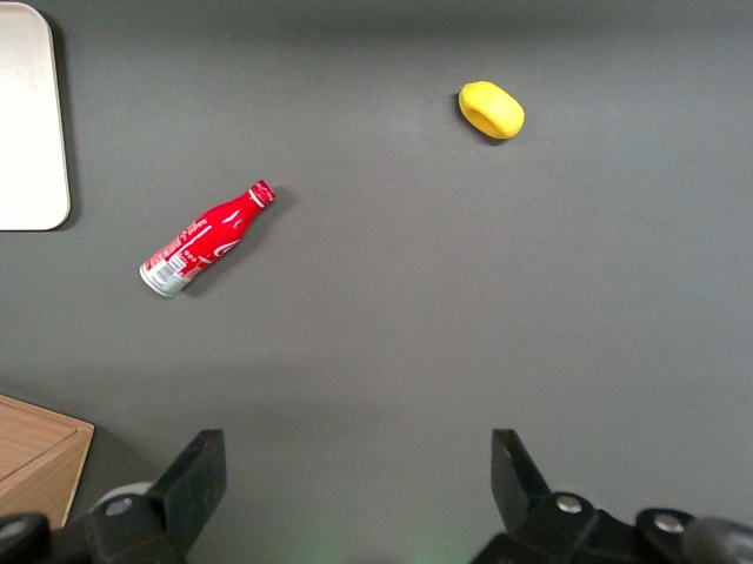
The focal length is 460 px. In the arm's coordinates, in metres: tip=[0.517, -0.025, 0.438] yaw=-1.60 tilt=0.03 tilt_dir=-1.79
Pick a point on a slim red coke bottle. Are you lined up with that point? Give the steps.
Slim red coke bottle: pixel (215, 232)
Spot straight below the gripper: (366, 278)
Gap right in the picture ≈ -0.175 m
Gap up in the picture ≈ 0.065 m
Picture right, in the arm's axes = (cos(yaw), sin(yaw)) = (cos(-1.60), sin(-1.60)) = (-0.029, -1.000)
Picture up, in the arm's axes = (-sin(yaw), cos(yaw)) = (1.000, -0.029)
Move = gap right × picture right + gap up × picture up = -0.175 × (-0.029, -1.000) + 0.065 × (1.000, -0.029) = (0.070, 0.173) m
New position = tip + move = (0.517, -0.025) + (0.070, 0.173) = (0.587, 0.148) m
Length of the move = √(0.070² + 0.173²) = 0.187 m
Lined up (within 0.02 m)? 0.187 ≥ 0.02, so no
